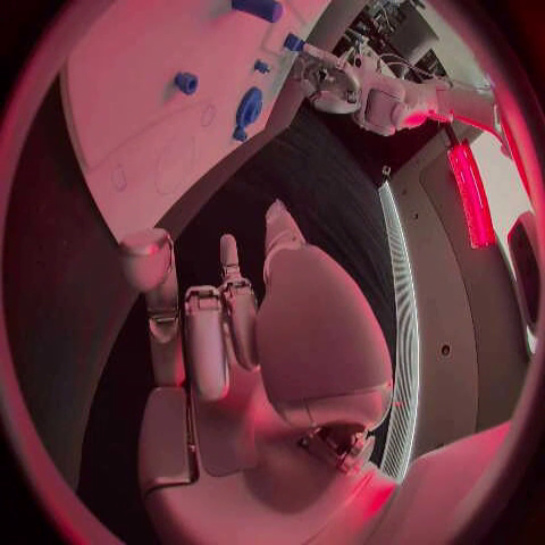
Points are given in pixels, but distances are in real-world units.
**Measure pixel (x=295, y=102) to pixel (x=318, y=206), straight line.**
678 mm

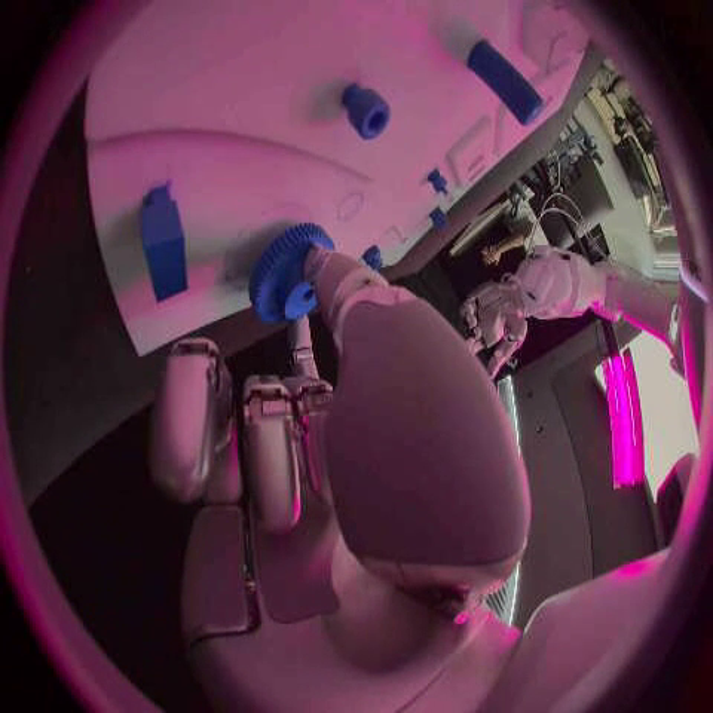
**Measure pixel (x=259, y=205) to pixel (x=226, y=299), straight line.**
63 mm

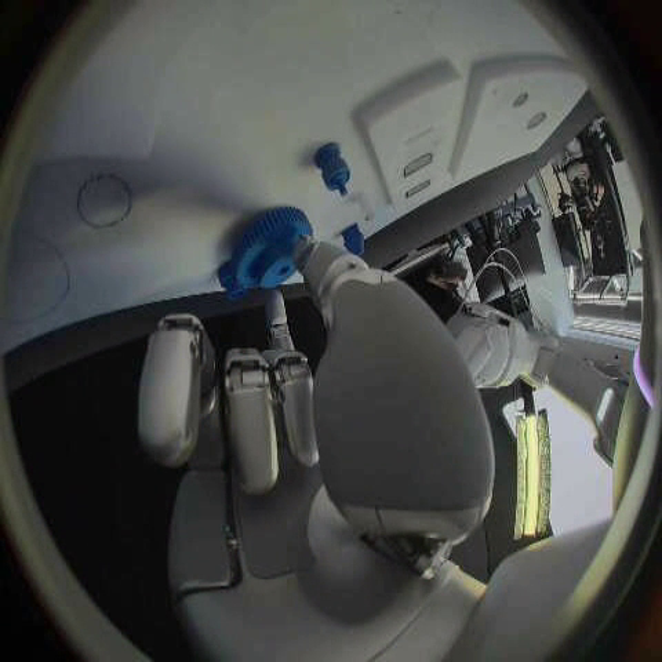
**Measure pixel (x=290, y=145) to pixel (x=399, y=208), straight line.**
161 mm

